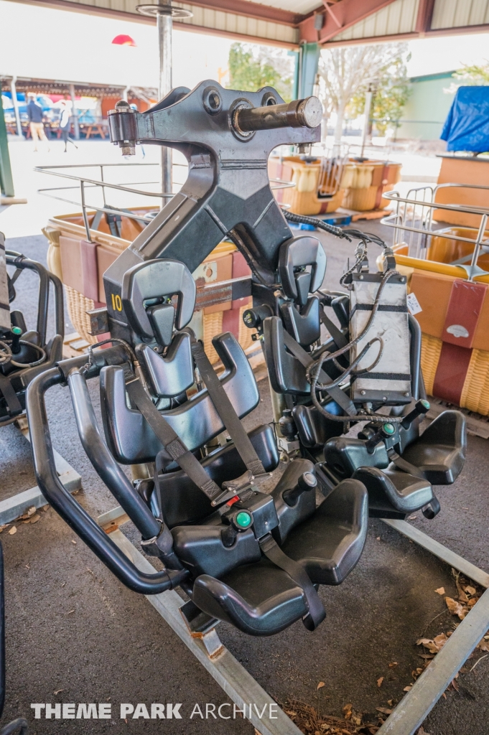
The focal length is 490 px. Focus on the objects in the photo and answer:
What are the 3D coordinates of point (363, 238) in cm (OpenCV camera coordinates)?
(49, -53, 205)

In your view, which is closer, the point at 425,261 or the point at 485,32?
the point at 425,261

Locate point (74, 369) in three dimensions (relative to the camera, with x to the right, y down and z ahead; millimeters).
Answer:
(-444, 5, 1290)

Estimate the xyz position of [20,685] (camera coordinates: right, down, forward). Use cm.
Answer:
(-70, 100, 155)

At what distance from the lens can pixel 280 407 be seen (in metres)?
2.20

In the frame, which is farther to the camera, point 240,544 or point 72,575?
point 72,575

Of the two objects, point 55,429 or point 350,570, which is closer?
point 350,570

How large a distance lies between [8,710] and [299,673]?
896mm

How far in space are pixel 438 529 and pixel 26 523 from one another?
184 cm

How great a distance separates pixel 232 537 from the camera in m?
1.26

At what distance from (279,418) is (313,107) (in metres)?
1.32

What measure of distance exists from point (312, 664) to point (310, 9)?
37.1 feet

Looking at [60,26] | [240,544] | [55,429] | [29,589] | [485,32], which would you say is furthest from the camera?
[60,26]

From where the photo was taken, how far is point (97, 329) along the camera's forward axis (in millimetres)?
1467

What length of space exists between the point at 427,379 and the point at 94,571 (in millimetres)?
2251

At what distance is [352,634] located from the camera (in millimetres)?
1743

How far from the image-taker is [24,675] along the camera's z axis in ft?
5.19

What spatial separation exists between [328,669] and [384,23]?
419 inches

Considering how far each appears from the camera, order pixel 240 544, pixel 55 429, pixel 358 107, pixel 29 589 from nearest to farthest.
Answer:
pixel 240 544 → pixel 29 589 → pixel 55 429 → pixel 358 107

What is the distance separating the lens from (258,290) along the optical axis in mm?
1994

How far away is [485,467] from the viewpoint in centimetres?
267

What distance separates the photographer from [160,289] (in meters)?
1.38

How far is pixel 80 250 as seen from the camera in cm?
318
